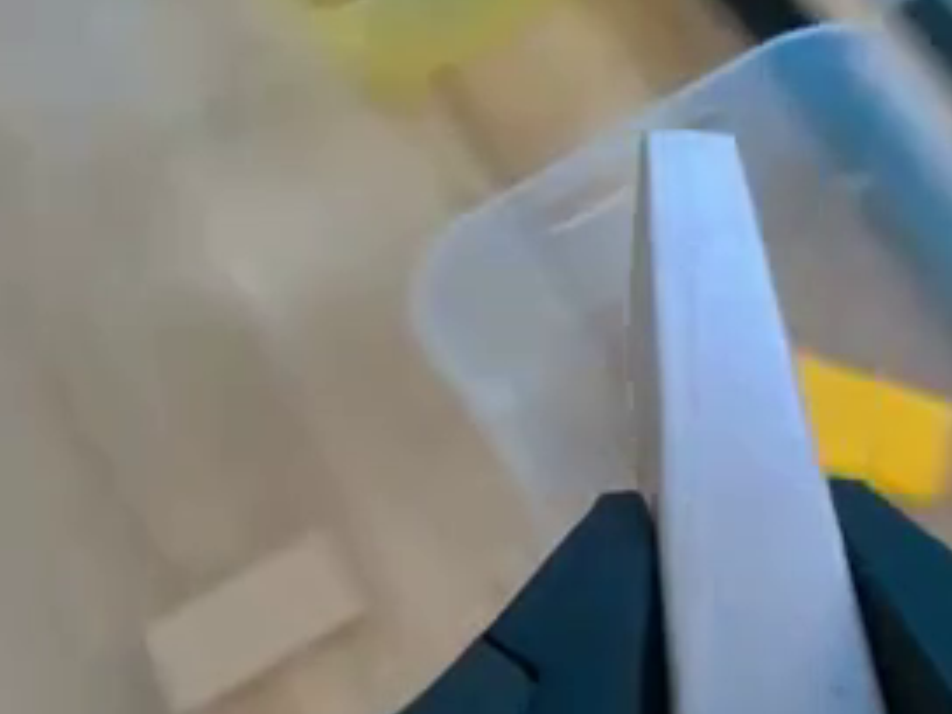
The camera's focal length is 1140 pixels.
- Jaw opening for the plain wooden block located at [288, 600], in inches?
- 1.1 in
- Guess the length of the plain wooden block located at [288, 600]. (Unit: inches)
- 2.5 in
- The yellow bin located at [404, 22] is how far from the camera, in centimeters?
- 35.0 cm
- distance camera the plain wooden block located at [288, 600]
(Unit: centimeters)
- 33.3 cm
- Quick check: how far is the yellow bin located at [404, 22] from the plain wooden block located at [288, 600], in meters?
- 0.178 m
